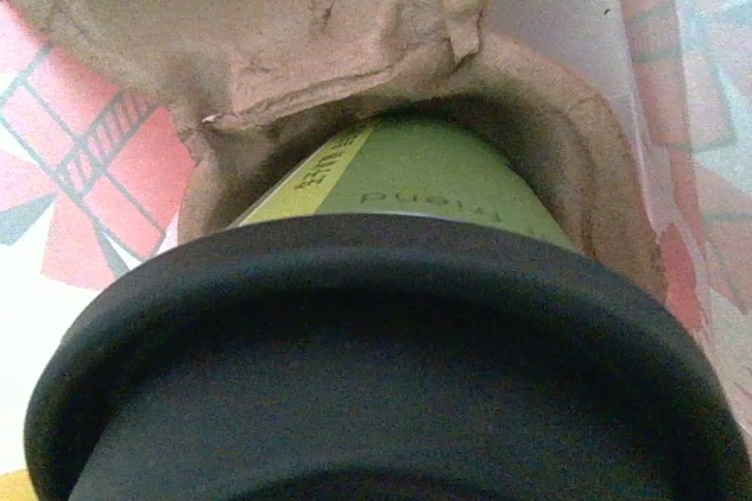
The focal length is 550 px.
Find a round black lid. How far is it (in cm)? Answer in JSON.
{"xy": [380, 374], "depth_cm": 5.4}
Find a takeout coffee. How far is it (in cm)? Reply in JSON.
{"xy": [408, 191], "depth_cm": 8.0}
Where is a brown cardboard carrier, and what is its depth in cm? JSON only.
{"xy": [254, 25], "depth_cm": 14.2}
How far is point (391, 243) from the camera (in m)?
0.06
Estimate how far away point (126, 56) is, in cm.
14.6
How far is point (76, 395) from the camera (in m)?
0.07
